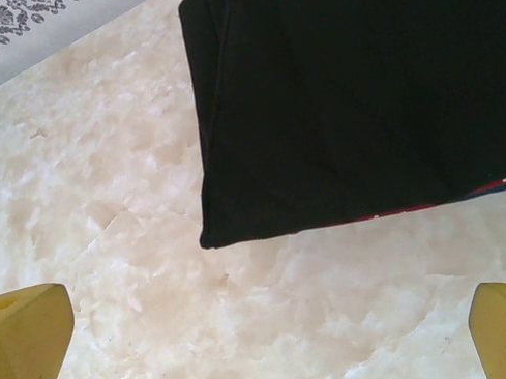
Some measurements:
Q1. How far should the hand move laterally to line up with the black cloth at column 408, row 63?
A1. My estimate is 79 mm right.

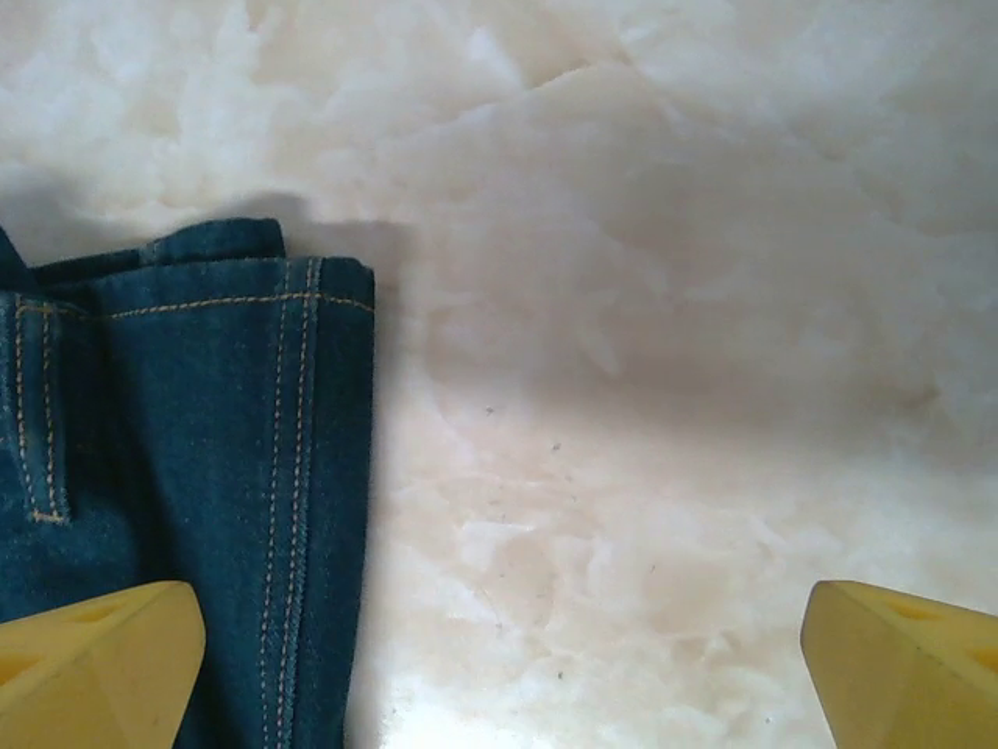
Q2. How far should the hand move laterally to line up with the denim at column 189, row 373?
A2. My estimate is 86 mm left.

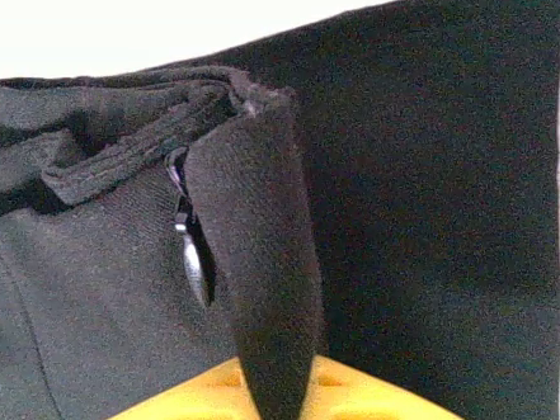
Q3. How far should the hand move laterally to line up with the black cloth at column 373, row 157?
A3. My estimate is 27 mm right.

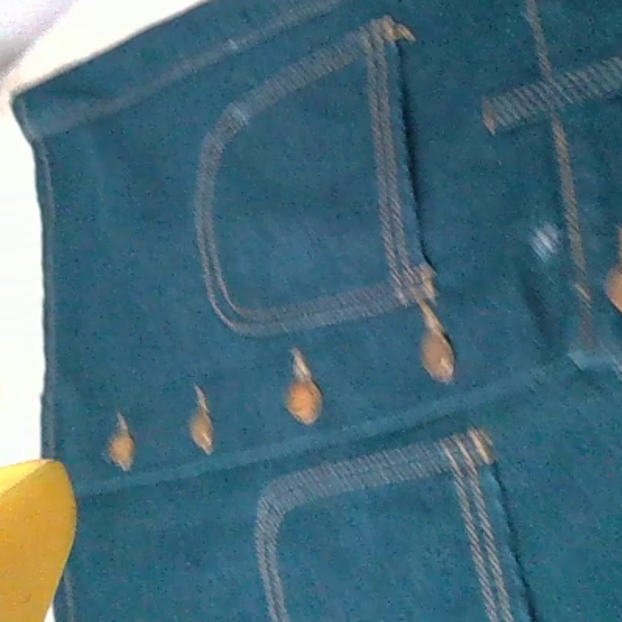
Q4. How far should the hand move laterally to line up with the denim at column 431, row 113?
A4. My estimate is 26 mm right.

